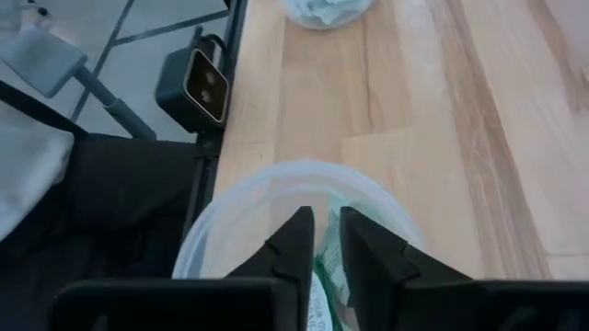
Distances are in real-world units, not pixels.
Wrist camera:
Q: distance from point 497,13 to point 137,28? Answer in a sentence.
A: The Euclidean distance from point 497,13 to point 137,28 measures 2590 millimeters.
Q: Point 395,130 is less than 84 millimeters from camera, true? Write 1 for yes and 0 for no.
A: 0
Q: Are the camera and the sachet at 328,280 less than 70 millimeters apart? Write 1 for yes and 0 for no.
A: 0
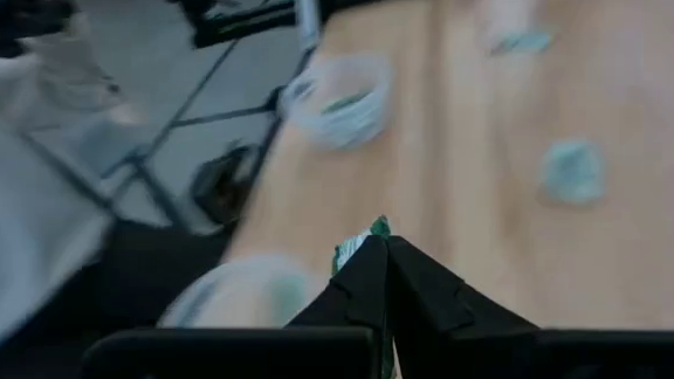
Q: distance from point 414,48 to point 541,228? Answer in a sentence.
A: The Euclidean distance from point 414,48 to point 541,228 measures 292 millimeters.
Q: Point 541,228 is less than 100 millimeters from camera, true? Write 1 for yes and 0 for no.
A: 0
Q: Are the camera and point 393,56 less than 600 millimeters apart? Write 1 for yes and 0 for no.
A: 1
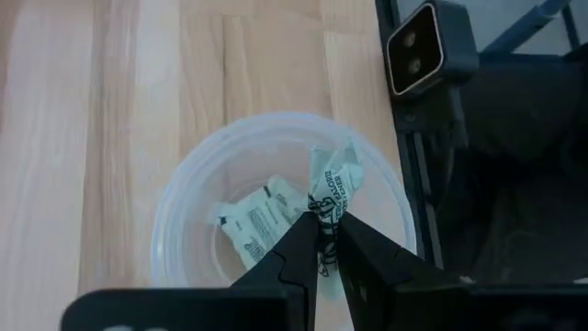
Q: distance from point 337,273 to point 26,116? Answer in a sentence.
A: The Euclidean distance from point 337,273 to point 26,116 measures 172 millimeters.
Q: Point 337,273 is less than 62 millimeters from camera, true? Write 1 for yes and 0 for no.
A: 0
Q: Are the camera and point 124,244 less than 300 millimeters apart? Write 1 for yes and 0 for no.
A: 1
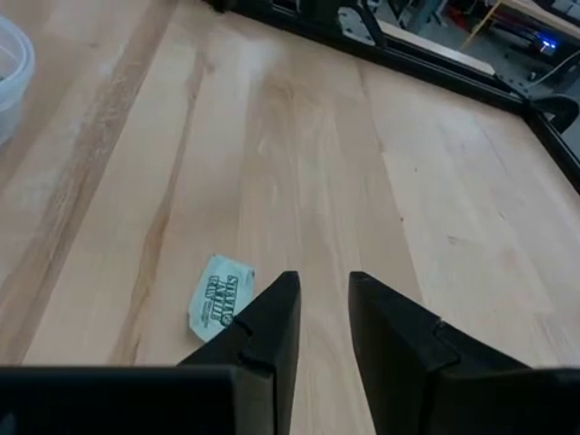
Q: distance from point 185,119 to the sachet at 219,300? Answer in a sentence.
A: The Euclidean distance from point 185,119 to the sachet at 219,300 measures 169 millimeters.
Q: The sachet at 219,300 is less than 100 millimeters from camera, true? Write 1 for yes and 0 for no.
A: 0
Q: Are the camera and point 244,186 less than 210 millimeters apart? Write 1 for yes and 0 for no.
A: 0
